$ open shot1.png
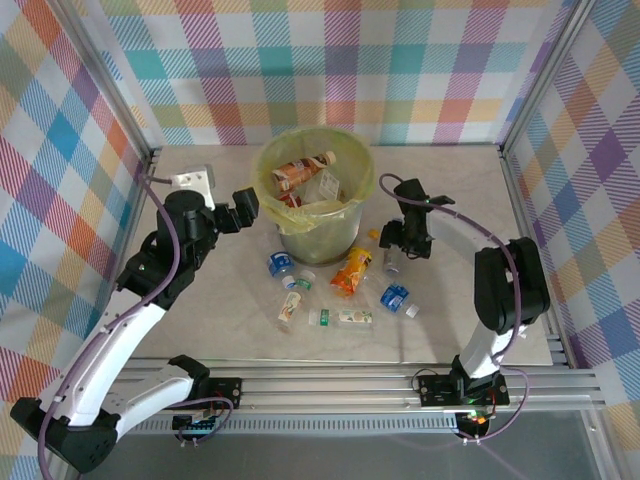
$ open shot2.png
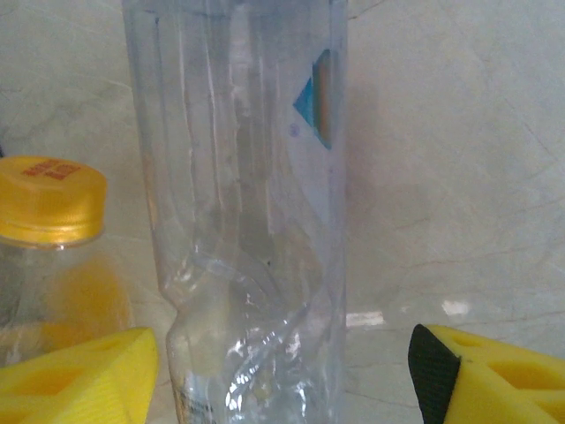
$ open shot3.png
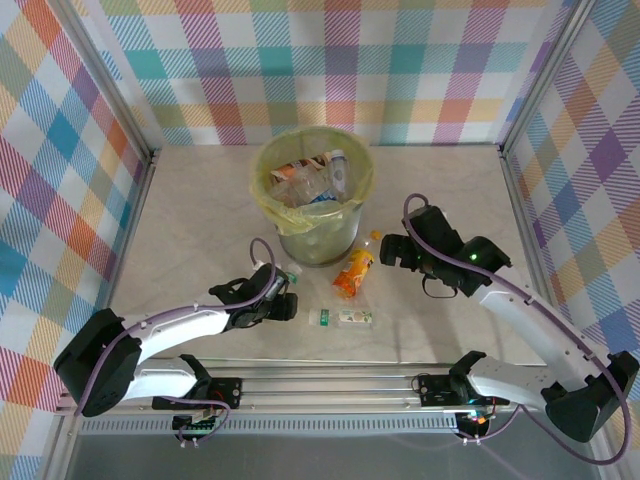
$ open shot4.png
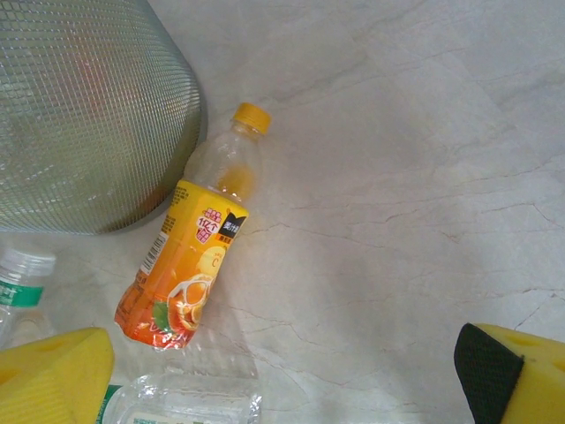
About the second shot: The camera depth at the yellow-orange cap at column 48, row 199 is 9 centimetres.
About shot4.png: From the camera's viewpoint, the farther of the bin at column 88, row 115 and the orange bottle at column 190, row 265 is the orange bottle.
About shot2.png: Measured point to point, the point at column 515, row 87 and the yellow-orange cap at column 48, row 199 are 14 centimetres apart.
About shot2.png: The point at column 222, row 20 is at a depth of 12 centimetres.
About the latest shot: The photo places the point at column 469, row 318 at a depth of 27 centimetres.
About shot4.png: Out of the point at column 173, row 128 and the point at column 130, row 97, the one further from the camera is the point at column 173, row 128.
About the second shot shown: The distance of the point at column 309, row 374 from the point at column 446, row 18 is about 13 centimetres.
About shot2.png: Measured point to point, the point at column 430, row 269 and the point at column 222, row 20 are 11 centimetres apart.
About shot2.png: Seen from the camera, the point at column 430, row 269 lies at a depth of 13 centimetres.
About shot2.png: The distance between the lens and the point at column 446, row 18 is 11 centimetres.
